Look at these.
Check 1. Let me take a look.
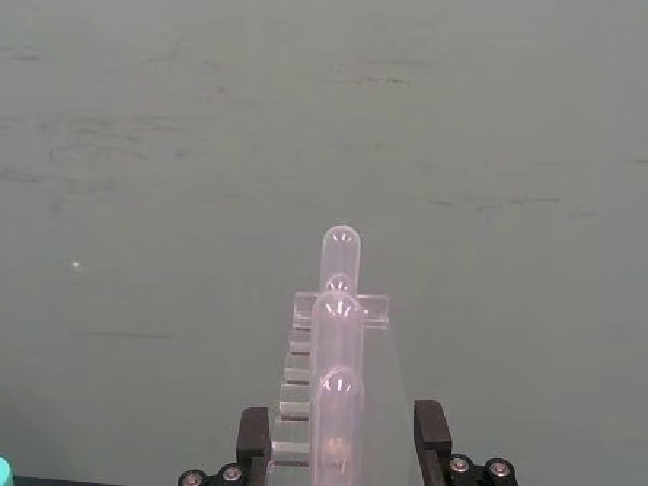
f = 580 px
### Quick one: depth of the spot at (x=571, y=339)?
approximately 64.3 centimetres

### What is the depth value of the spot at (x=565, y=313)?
approximately 63.2 centimetres

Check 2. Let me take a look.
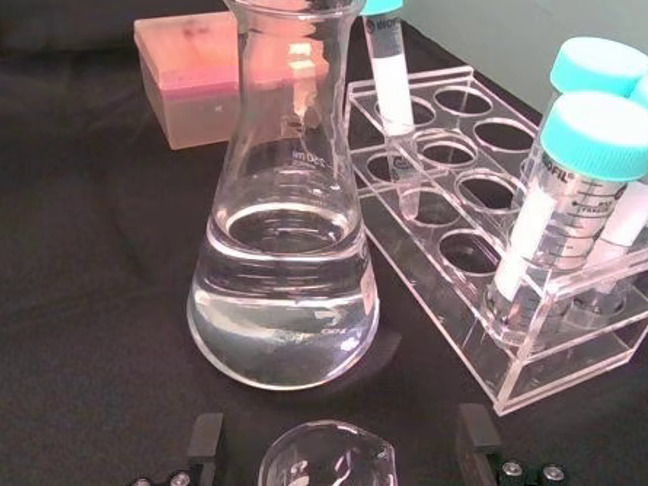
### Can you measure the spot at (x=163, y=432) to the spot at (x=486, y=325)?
approximately 13.2 centimetres

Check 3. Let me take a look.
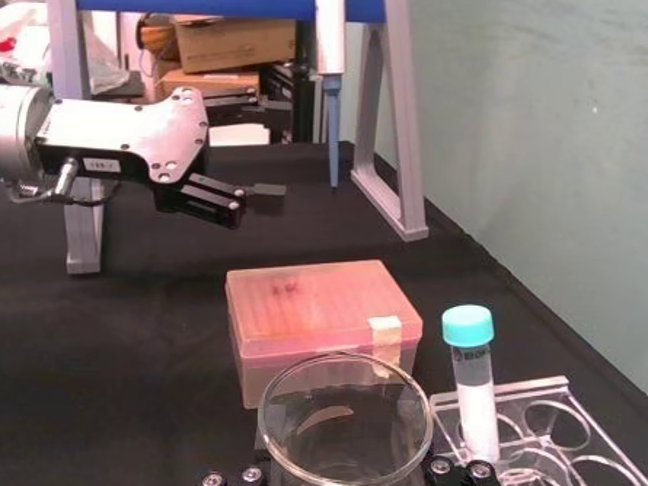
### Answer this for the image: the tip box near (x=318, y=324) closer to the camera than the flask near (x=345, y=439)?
no

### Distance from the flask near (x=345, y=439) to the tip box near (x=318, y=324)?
approximately 20.5 centimetres

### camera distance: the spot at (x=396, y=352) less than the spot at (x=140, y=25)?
yes

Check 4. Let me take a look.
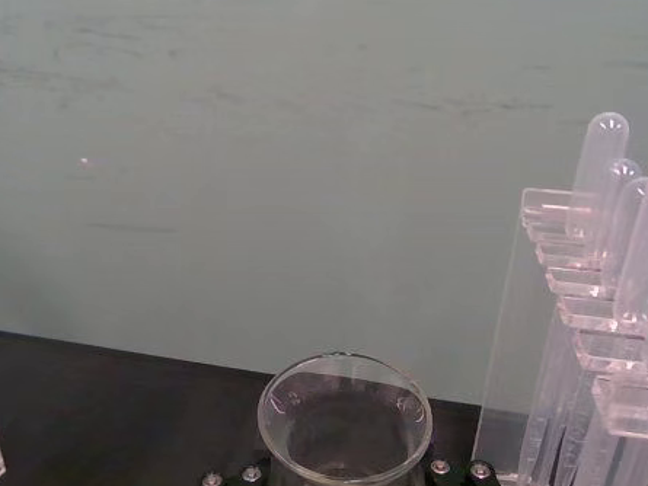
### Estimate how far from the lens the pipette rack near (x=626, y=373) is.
approximately 15.4 centimetres

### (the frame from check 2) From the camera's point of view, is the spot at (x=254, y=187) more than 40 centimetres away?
no

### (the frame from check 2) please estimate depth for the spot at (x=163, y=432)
approximately 22.0 centimetres

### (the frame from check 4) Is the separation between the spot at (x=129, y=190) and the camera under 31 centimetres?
no

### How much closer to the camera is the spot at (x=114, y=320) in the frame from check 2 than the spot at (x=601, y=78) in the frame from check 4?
29.2 centimetres

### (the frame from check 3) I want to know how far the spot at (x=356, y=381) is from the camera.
approximately 15.4 centimetres

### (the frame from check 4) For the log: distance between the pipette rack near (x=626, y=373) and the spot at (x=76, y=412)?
approximately 35.2 centimetres

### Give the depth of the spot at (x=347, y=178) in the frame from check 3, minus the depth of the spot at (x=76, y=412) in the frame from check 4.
31.3 centimetres

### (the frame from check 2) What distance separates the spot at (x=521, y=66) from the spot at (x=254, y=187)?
approximately 70.3 centimetres

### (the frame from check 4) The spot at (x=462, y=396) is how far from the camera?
approximately 75.5 centimetres

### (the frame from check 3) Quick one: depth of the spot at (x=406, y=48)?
approximately 53.2 centimetres

